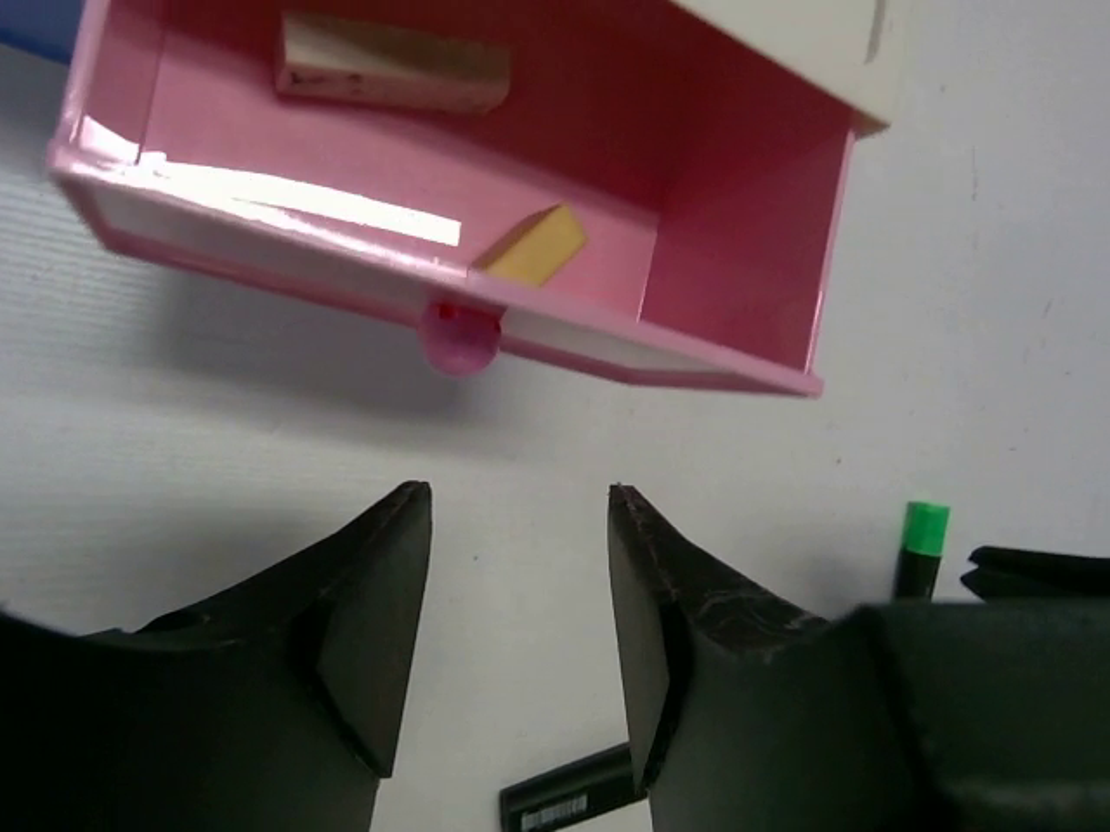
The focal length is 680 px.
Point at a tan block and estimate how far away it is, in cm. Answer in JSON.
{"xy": [528, 243], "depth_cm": 17.6}
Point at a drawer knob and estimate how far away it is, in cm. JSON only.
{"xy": [460, 340], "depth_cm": 14.1}
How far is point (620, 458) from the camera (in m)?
0.325
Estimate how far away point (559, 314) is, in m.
0.129
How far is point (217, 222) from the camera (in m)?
0.105
